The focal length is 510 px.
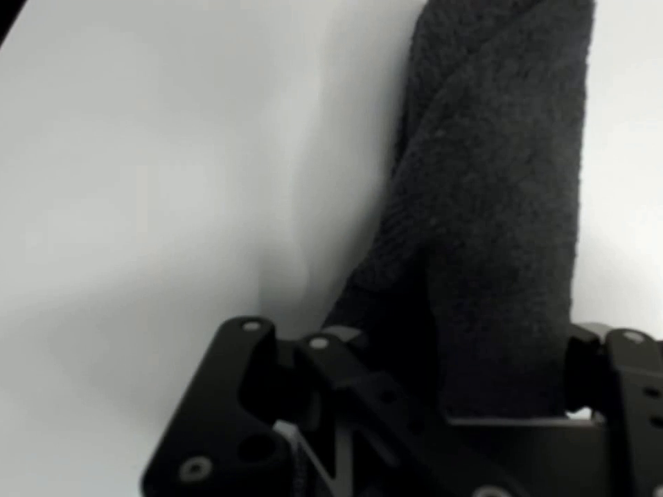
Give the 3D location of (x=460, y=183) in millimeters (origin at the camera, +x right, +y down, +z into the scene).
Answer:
(35, -17, 134)

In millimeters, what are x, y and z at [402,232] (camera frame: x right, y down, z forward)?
(20, -4, 143)

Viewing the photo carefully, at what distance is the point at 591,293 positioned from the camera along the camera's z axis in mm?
170

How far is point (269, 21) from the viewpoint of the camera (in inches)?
7.14

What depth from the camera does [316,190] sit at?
17.9cm

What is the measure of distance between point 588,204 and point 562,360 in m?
0.07

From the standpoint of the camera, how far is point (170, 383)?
0.600ft

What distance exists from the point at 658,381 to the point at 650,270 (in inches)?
3.44

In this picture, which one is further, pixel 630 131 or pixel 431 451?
pixel 630 131

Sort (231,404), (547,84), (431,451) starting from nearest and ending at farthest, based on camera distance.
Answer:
(431,451) → (231,404) → (547,84)

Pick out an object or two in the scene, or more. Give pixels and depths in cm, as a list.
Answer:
- black towel (494, 208): 13.2 cm

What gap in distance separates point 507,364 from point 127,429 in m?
0.13

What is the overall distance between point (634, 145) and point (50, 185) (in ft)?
0.67

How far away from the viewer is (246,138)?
0.18 meters

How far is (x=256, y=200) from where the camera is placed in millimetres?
181

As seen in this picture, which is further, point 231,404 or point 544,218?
point 544,218

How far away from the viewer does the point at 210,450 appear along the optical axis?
87 millimetres

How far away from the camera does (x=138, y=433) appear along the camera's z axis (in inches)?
7.23
